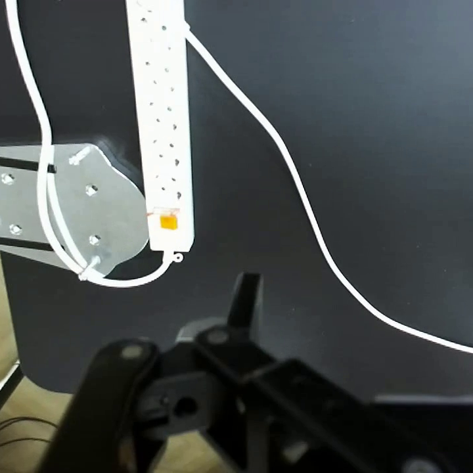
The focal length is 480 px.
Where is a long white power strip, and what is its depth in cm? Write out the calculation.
Location: (166, 117)
Endpoints: (138, 130), (189, 126)
Span in pixels = √((189 − 138)² + (130 − 126)²) = 51 px
Physical span ≈ 5.8 cm
Depth = focal length × physical span ÷ span in pixels = 480 × 5.8 ÷ 51 = 54.6 cm
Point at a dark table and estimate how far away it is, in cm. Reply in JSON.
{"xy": [439, 165], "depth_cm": 59.6}
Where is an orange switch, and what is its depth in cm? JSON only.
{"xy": [168, 222], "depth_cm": 59.5}
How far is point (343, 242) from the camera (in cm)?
64.7
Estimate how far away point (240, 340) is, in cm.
11.5
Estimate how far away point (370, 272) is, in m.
0.671
